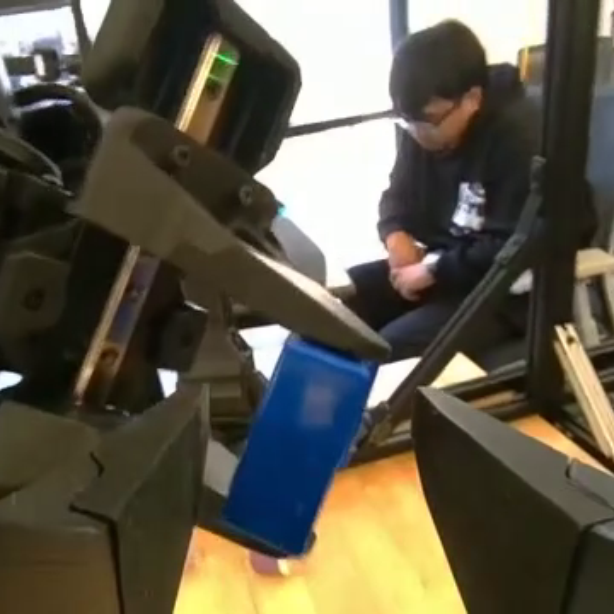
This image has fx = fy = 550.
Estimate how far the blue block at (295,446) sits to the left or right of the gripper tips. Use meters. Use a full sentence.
The TCP must translate sideways to align with the blue block at (295,446), by 0.003 m to the left.
